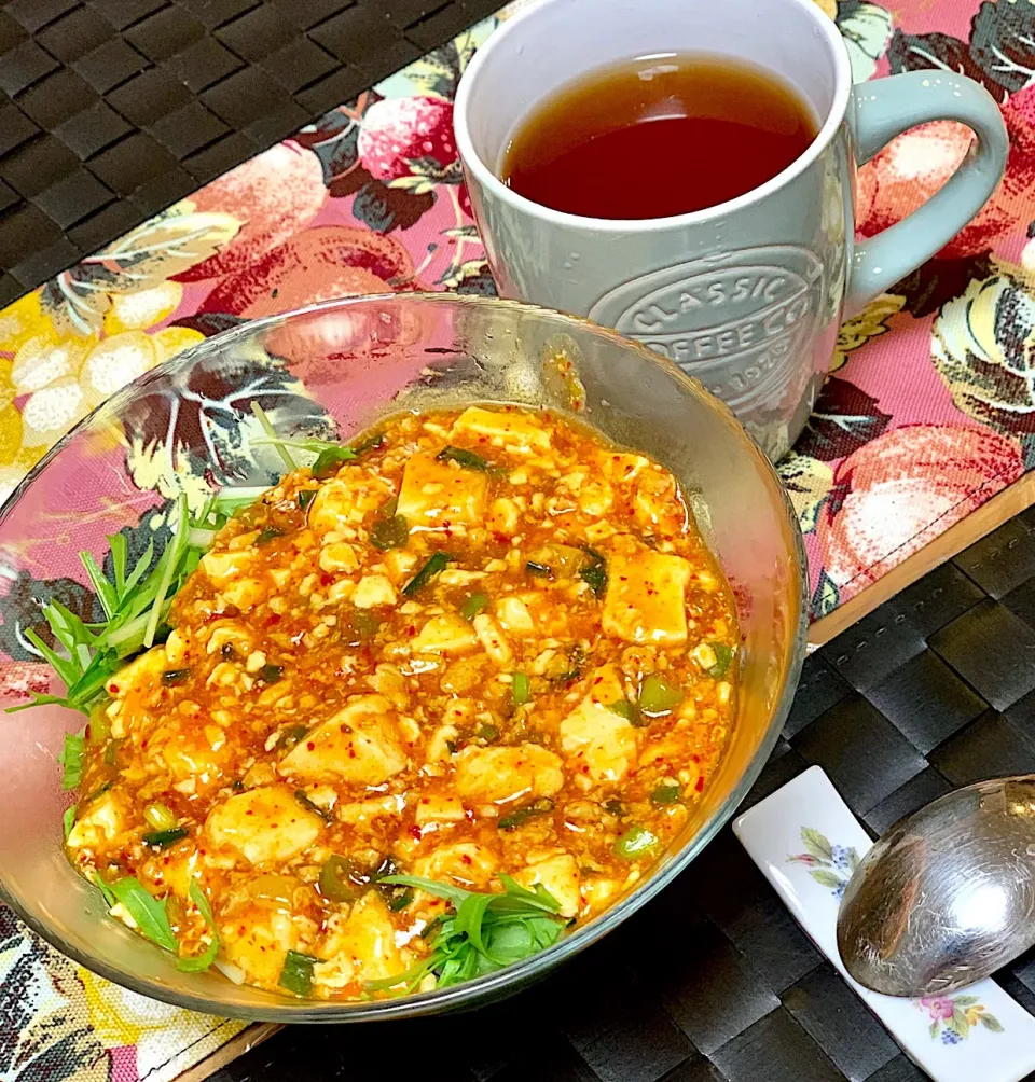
Taking depth into account, the mapo tofu @ (413, 710) and the tofu cube @ (349, 746) are 20mm apart.
The camera depth at the tofu cube @ (349, 746) is 460mm.
In camera coordinates, the brown tea @ (658, 139) has a depth of 515mm.
